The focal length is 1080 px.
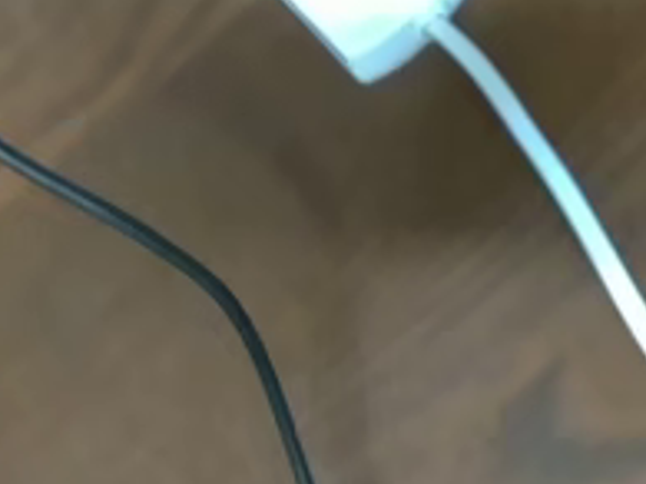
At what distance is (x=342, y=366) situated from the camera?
367 millimetres

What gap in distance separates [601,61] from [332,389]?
144 mm

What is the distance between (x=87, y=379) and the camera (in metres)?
0.393

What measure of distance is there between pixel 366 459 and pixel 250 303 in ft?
0.230

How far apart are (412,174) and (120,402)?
5.23 inches

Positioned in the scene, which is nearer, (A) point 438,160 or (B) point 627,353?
(B) point 627,353

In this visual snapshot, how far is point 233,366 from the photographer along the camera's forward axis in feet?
1.240

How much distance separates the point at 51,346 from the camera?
40.1 cm

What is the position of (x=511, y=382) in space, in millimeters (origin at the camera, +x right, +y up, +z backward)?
(61, -46, -349)

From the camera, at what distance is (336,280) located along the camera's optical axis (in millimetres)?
376

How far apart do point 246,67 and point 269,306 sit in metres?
0.094

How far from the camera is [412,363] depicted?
36.0 cm

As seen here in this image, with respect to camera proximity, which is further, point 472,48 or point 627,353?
point 472,48

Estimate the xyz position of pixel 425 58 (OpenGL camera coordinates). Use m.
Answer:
(0.036, 0.066, -0.391)

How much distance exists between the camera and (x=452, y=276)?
0.365 m

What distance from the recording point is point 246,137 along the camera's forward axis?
0.402m

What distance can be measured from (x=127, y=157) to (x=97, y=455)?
0.114m

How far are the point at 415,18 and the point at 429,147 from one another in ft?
0.146

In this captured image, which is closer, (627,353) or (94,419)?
(627,353)

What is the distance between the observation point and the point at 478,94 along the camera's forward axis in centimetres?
38.1

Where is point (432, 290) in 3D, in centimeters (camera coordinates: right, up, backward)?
(3.7, -1.6, -36.6)
